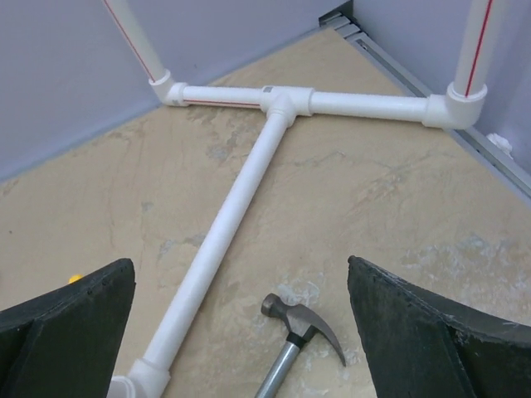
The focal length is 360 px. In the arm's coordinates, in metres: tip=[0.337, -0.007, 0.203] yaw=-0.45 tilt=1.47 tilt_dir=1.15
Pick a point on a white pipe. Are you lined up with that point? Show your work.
White pipe: at (479, 46)
Going straight down, the gripper lands at: (311, 368)
Offset right in the image: about 0.179 m
Offset up in the image: about 0.209 m
Image right, in the arm's axes = (cos(yaw), sin(yaw)) = (cos(-0.45), sin(-0.45)) = (0.900, -0.435)
Image up, in the arm's axes = (-sin(yaw), cos(yaw)) = (0.435, 0.900)
Move = offset right * image right + offset up * image up = 0.179 * (0.900, -0.435) + 0.209 * (0.435, 0.900) = (0.252, 0.110) m
New position = tip + move = (0.337, -0.007) + (0.252, 0.110) = (0.589, 0.103) m
Length of the move = sqrt(0.252^2 + 0.110^2) = 0.275 m
Lined up (within 0.02 m)? 0.275 >= 0.02, so no
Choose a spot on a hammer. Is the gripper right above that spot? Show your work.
Hammer: at (302, 319)
Going straight down, the gripper lands at: (311, 368)
Offset right in the image: about -0.002 m
Offset up in the image: about 0.034 m
Image right, in the arm's axes = (cos(yaw), sin(yaw)) = (cos(-0.45), sin(-0.45)) = (0.900, -0.435)
Image up, in the arm's axes = (-sin(yaw), cos(yaw)) = (0.435, 0.900)
Move = offset right * image right + offset up * image up = -0.002 * (0.900, -0.435) + 0.034 * (0.435, 0.900) = (0.013, 0.031) m
New position = tip + move = (0.337, -0.007) + (0.013, 0.031) = (0.350, 0.024) m
Length of the move = sqrt(0.013^2 + 0.031^2) = 0.034 m
Lined up (within 0.02 m)? 0.034 >= 0.02, so no
